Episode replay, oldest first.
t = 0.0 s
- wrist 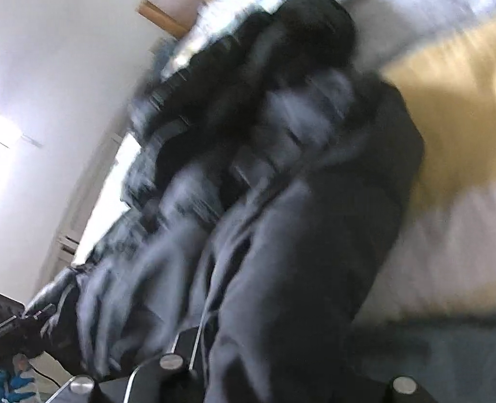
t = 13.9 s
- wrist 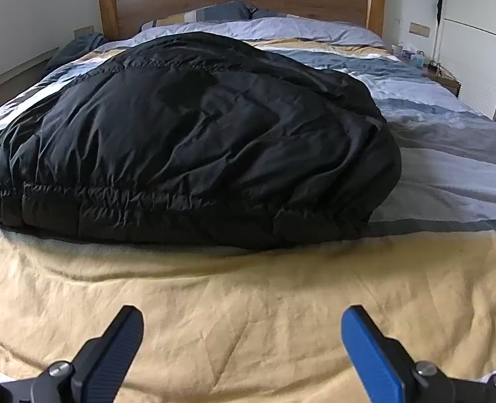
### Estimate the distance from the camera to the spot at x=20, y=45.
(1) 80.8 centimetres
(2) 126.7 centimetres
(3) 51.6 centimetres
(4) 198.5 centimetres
(2) 126.7 centimetres

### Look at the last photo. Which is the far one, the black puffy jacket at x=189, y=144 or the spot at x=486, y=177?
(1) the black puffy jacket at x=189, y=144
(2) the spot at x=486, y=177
(2) the spot at x=486, y=177

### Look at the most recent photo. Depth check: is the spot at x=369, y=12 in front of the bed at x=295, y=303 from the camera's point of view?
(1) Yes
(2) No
(2) No

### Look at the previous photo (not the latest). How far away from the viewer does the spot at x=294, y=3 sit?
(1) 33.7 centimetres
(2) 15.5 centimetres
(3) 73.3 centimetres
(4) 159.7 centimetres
(1) 33.7 centimetres

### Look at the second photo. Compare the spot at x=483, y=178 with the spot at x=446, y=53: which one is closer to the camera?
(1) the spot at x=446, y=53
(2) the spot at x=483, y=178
(2) the spot at x=483, y=178

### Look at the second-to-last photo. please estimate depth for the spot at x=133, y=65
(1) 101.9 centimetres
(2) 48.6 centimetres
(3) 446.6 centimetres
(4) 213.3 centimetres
(4) 213.3 centimetres

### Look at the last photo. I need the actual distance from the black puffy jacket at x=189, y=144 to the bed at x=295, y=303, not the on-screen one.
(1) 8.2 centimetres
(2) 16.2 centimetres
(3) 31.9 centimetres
(2) 16.2 centimetres

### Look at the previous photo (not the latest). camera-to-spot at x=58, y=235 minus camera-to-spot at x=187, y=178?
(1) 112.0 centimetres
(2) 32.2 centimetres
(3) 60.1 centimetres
(1) 112.0 centimetres

